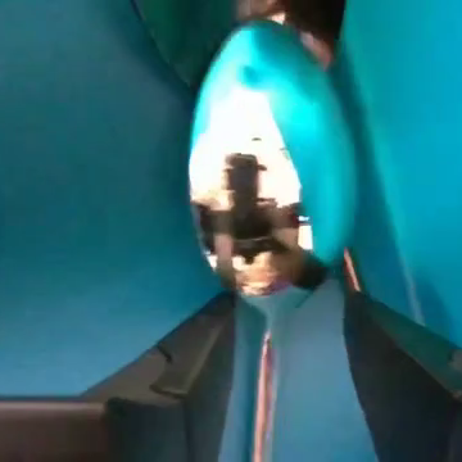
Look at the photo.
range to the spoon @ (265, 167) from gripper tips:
1.6 in
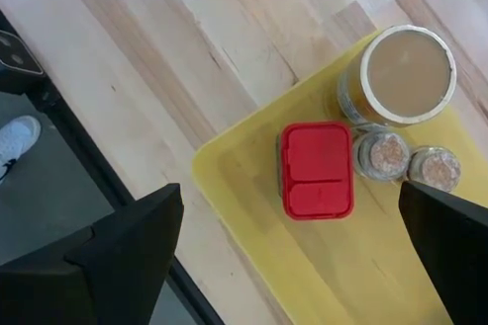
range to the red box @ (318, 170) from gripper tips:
4.3 in
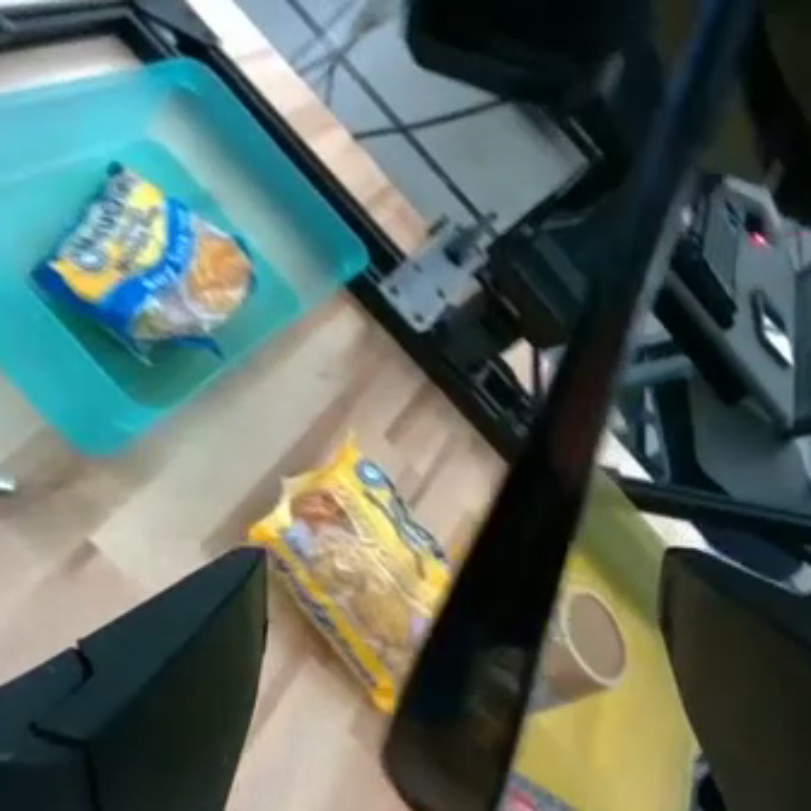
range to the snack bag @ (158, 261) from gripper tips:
15.9 in
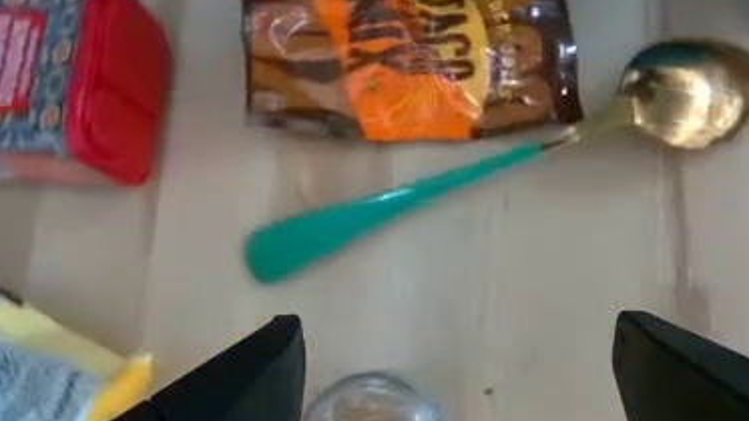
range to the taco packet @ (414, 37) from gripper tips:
5.8 in
